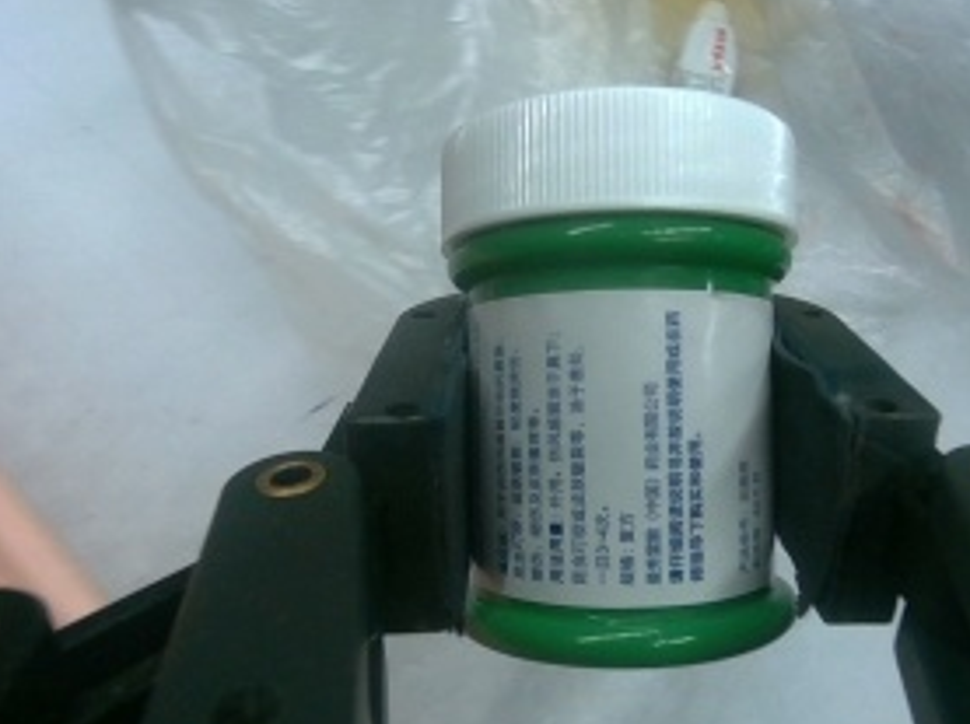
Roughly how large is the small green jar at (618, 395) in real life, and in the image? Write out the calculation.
Physical size ≈ 6.4 cm
Edges: (618, 89), (618, 666)
Size in pixels = 666 - 89 = 577 px
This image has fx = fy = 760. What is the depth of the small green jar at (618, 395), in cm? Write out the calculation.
Depth = focal length · physical size / size in pixels = 760 · 6.4 / 577 = 8.4 cm
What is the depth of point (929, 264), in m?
0.27
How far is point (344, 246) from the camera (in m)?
0.23
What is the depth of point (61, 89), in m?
0.26
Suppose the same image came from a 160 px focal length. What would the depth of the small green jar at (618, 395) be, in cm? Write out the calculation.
Depth = focal length · physical size / size in pixels = 160 · 6.4 / 577 = 1.8 cm
